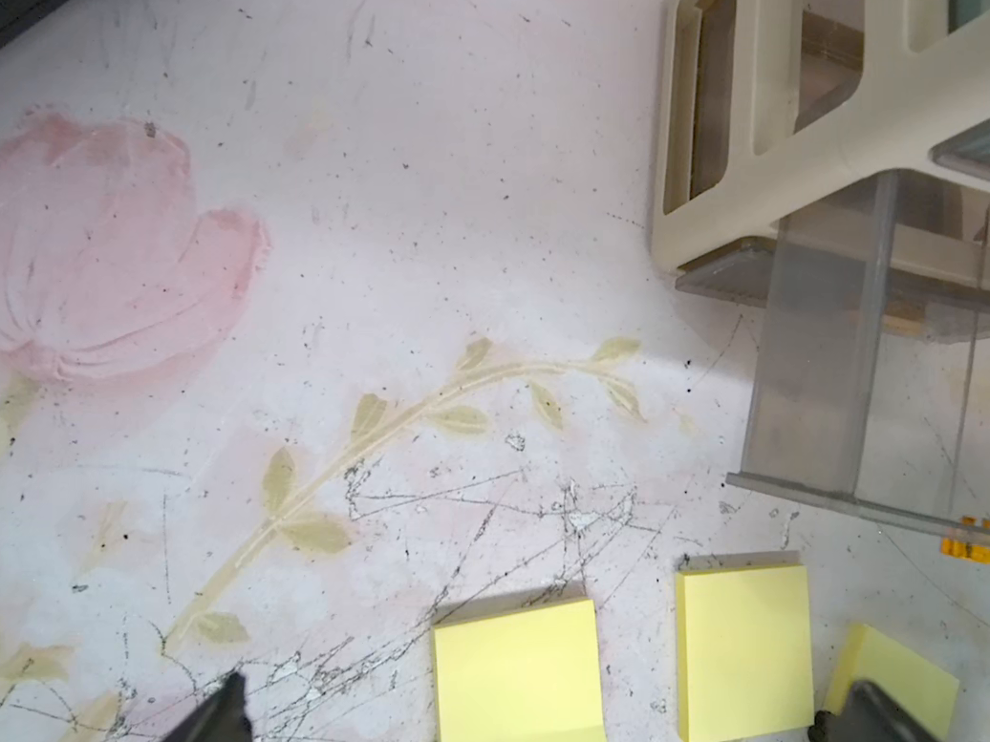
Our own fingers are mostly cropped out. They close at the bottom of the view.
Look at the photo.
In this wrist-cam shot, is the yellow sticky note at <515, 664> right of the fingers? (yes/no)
No
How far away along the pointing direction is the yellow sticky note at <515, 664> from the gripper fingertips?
About 14.0 cm along the axis.
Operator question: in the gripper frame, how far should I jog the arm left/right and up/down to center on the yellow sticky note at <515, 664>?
It's 1.3 cm left and 16.0 cm down in the gripper's frame.
